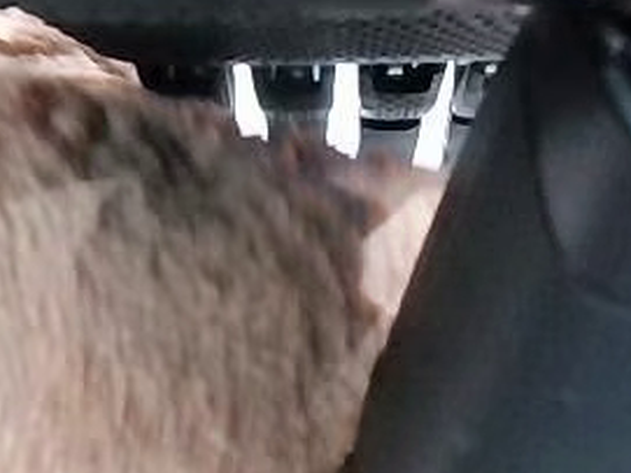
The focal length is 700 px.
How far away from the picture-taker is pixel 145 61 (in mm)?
80

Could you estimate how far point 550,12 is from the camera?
0.212 feet

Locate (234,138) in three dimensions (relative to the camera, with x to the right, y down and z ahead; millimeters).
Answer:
(-10, -12, 83)

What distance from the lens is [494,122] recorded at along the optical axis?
0.228 feet

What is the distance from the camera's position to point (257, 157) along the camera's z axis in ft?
0.275

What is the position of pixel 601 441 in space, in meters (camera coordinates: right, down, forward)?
(0.029, 0.021, 0.072)

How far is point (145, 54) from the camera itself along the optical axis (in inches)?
3.13

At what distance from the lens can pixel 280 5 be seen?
0.068m

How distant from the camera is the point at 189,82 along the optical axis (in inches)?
3.21

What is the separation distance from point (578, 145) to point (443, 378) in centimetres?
2.9

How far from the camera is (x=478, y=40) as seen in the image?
8.0cm

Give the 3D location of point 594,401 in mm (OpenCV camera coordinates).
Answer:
(28, 16, 69)

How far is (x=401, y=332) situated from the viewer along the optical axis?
8.4cm
